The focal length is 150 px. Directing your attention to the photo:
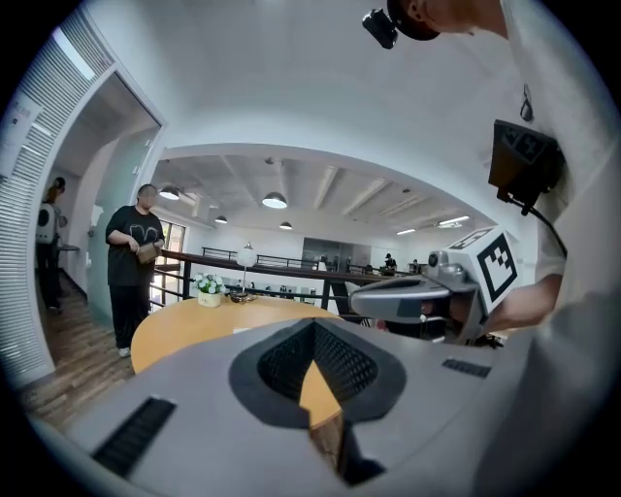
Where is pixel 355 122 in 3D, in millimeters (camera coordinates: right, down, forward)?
(448, -1284, 1181)

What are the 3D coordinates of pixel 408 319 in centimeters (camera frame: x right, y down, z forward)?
(8.3, 6.1, 10.5)

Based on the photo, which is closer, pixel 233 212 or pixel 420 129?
pixel 420 129

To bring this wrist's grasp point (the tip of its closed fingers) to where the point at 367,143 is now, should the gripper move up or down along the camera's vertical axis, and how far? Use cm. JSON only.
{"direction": "up", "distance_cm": 108.6}

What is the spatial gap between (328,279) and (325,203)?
5.01m

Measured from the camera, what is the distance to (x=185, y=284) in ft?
3.42

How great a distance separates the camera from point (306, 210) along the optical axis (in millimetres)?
6148

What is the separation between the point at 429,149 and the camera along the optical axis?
129.5 centimetres

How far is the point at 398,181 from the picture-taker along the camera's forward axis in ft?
4.53

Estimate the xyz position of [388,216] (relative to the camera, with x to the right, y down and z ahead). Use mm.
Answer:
(3136, -1307, 5482)

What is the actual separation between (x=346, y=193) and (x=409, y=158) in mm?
3650

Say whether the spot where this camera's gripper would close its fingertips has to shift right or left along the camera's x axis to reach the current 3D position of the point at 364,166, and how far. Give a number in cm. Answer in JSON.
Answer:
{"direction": "right", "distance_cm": 50.8}

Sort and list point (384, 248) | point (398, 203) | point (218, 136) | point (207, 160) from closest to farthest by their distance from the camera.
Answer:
point (218, 136)
point (207, 160)
point (398, 203)
point (384, 248)

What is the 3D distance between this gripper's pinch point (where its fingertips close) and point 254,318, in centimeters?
66.1

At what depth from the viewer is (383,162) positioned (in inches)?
47.67

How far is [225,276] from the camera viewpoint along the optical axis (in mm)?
4737

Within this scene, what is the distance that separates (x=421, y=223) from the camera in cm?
529.5

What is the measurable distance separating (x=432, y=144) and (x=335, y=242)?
17.485 feet

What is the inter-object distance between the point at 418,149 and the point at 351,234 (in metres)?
5.22

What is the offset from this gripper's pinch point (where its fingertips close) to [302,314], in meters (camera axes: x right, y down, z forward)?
(-0.059, 0.317, 0.669)

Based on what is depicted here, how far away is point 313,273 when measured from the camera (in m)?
1.17

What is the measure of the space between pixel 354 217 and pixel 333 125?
5.41m

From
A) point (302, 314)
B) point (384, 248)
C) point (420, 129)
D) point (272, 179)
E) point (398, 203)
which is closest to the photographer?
point (302, 314)

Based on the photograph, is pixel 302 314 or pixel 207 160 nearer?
pixel 302 314

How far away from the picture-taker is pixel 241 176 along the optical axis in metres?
3.68

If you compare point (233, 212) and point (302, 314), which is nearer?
point (302, 314)

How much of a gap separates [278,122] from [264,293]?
1.57 meters
